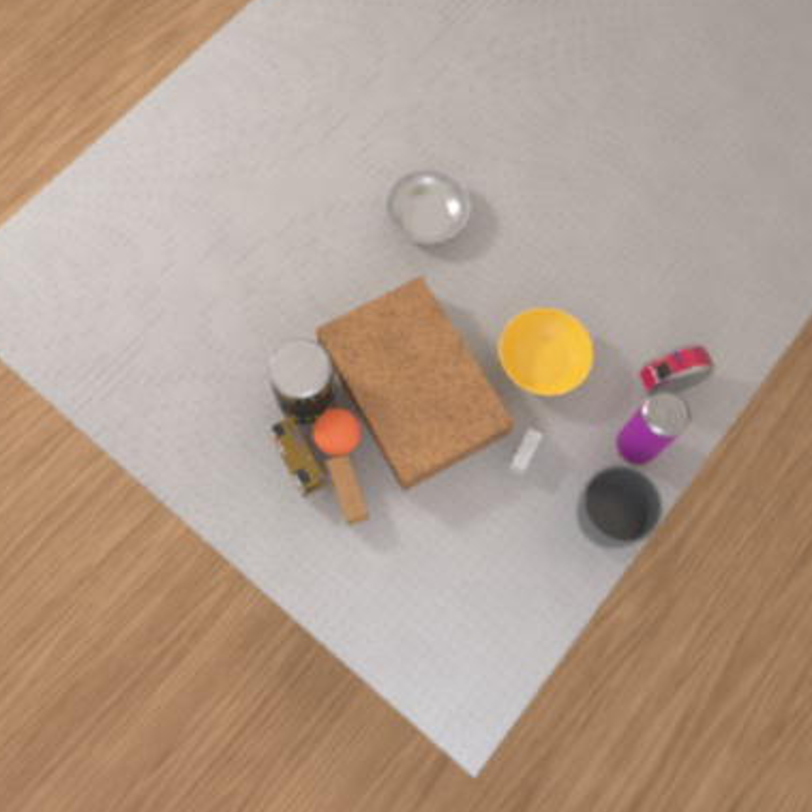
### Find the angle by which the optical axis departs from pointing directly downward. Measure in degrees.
18

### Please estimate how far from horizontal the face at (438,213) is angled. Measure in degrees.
1

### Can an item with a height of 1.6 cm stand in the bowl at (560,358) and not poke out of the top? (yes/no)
Yes

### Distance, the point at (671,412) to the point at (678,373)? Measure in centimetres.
8.9

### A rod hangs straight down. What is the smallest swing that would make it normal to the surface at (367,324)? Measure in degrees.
0

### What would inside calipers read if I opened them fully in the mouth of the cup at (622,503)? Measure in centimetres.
8.4

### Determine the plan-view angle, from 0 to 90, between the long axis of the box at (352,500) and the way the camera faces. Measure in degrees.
24

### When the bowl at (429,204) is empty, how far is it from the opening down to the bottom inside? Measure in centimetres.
2.7

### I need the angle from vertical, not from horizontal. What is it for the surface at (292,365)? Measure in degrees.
90

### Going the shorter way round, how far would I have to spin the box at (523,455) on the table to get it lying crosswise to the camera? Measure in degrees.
62

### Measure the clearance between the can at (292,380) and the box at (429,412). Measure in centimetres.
0.9

